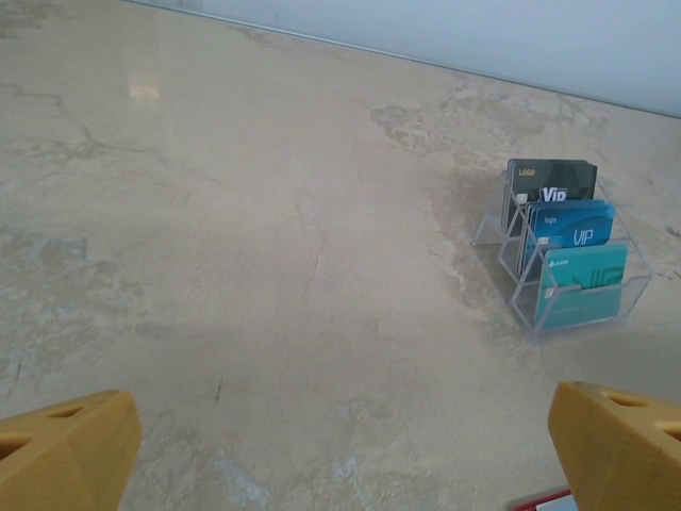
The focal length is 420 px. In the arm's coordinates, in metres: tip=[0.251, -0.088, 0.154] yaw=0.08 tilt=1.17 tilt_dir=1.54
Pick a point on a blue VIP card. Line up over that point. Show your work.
Blue VIP card: at (580, 268)
Spot straight below the gripper: (262, 508)
Error right in the image: about 0.212 m
Error up in the image: about 0.158 m
Image right, in the arm's axes = (cos(yaw), sin(yaw)) = (cos(0.08), sin(0.08)) = (0.997, 0.080)
Image up, in the arm's axes = (-sin(yaw), cos(yaw)) = (-0.080, 0.997)
Move = error right * image right + error up * image up = 0.212 * (0.997, 0.080) + 0.158 * (-0.080, 0.997) = (0.199, 0.174) m
New position = tip + move = (0.251, -0.088) + (0.199, 0.174) = (0.450, 0.086) m
Distance to move = sqrt(0.199^2 + 0.174^2) = 0.264 m
Lined up to begin with (within 0.02 m)? 0.264 >= 0.02, so no
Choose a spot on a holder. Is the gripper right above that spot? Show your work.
Holder: at (502, 252)
Spot straight below the gripper: (262, 508)
Error right in the image: about 0.164 m
Error up in the image: about 0.178 m
Image right, in the arm's axes = (cos(yaw), sin(yaw)) = (cos(0.08), sin(0.08)) = (0.997, 0.080)
Image up, in the arm's axes = (-sin(yaw), cos(yaw)) = (-0.080, 0.997)
Move = error right * image right + error up * image up = 0.164 * (0.997, 0.080) + 0.178 * (-0.080, 0.997) = (0.149, 0.191) m
New position = tip + move = (0.251, -0.088) + (0.149, 0.191) = (0.400, 0.103) m
Distance to move = sqrt(0.149^2 + 0.191^2) = 0.242 m
Lined up (within 0.02 m)? 0.242 >= 0.02, so no
